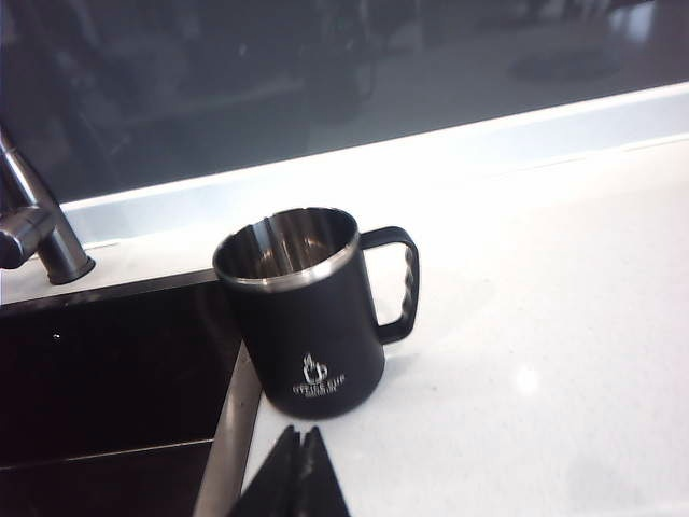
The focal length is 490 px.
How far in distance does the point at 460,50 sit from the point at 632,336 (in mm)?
327

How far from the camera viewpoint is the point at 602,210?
17.70 inches

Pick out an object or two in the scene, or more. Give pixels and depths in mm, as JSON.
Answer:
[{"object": "mug", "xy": [307, 312], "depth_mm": 255}]

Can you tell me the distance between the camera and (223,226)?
1.883ft

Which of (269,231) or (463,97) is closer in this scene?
(269,231)

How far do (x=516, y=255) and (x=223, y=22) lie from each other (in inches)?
14.05

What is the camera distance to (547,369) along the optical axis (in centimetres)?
30.2

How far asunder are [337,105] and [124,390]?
1.238ft

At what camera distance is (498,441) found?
26.7 cm

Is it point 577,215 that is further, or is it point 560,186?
point 560,186

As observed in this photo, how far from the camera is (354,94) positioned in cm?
52.2

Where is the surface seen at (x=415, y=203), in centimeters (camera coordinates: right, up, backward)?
(7.0, 5.9, -53.5)

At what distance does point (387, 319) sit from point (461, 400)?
3.76 inches

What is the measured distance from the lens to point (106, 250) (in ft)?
1.902

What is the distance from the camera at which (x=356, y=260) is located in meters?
0.264

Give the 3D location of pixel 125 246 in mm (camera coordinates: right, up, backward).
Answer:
(-265, 13, -578)

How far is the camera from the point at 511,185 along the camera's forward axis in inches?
20.64

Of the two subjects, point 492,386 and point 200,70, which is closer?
point 492,386
